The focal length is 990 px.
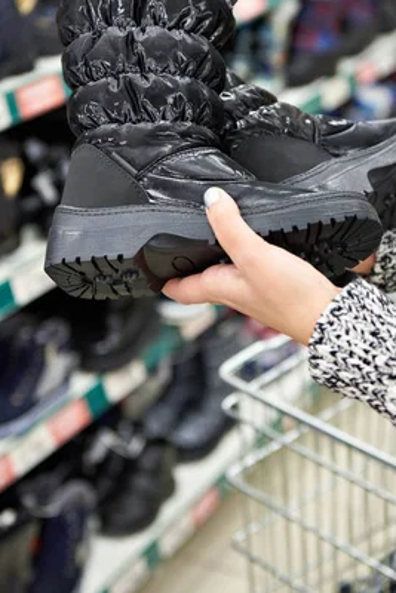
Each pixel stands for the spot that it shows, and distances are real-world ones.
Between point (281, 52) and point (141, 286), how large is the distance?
5.39 feet

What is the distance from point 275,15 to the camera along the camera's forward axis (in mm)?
2459

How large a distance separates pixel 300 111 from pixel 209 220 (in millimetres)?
308

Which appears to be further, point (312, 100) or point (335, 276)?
point (312, 100)

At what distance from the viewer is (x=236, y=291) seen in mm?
984

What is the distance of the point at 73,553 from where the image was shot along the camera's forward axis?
1.92m

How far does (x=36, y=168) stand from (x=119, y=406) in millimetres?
617

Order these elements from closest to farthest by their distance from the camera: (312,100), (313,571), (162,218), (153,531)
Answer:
(162,218) → (313,571) → (153,531) → (312,100)

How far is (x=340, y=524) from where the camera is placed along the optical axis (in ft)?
7.03

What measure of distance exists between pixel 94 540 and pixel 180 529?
0.20 m

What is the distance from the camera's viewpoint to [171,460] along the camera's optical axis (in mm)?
2150

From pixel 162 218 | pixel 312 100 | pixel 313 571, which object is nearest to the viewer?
pixel 162 218

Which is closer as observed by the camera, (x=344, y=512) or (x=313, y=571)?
(x=313, y=571)

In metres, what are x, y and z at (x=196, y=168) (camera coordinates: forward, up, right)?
(1.05, 0.14, 0.00)

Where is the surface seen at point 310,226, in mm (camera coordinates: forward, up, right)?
(995, 71, 114)

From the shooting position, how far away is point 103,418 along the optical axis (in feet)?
7.35

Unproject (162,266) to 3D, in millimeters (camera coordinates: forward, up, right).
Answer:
(1032, 32, -37)

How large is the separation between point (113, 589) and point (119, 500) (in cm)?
18

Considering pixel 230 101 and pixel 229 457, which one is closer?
pixel 230 101

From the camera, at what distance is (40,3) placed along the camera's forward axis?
1813mm

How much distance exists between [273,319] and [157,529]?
50.7 inches

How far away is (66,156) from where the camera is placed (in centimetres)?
192

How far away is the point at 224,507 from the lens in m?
2.47
